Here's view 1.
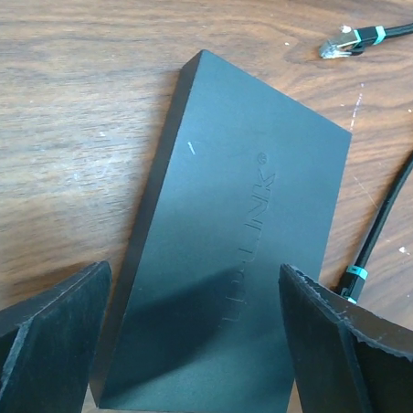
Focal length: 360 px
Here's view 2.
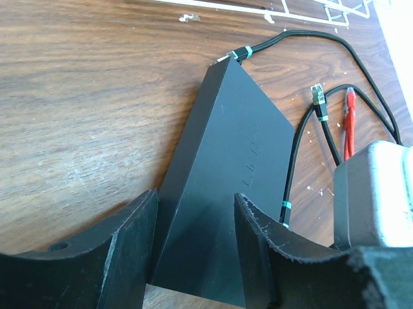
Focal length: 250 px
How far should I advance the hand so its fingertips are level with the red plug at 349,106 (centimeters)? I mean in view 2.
21.3 cm
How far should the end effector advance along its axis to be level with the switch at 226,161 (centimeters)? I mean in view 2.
2.8 cm
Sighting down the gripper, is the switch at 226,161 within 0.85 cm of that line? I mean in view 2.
no
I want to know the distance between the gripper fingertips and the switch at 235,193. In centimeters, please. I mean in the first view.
4.3 cm
